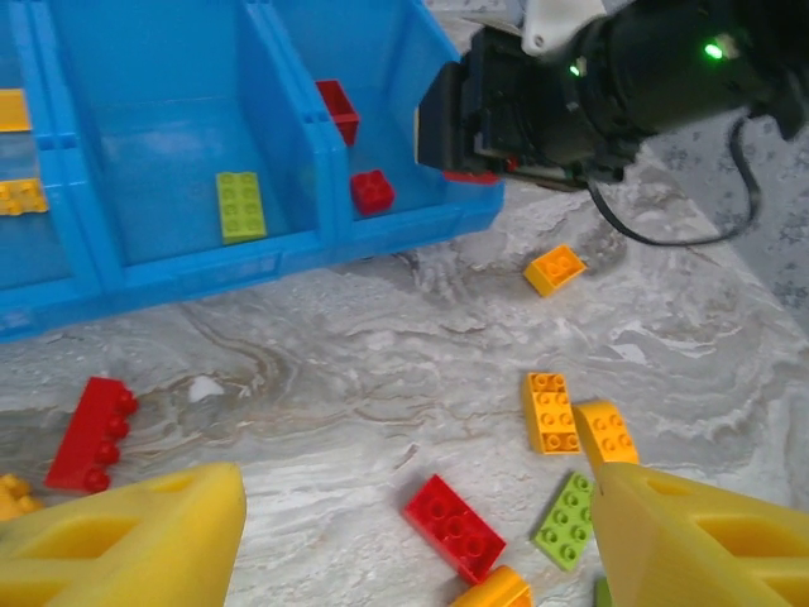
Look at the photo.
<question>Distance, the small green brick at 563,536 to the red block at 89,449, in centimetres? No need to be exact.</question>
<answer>31 cm</answer>
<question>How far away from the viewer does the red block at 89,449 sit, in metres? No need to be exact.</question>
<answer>0.27 m</answer>
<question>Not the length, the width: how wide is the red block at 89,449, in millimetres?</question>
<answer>28 mm</answer>
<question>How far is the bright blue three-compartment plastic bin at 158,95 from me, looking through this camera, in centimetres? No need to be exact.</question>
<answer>44 cm</answer>
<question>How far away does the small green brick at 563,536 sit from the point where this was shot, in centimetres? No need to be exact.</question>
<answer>34 cm</answer>
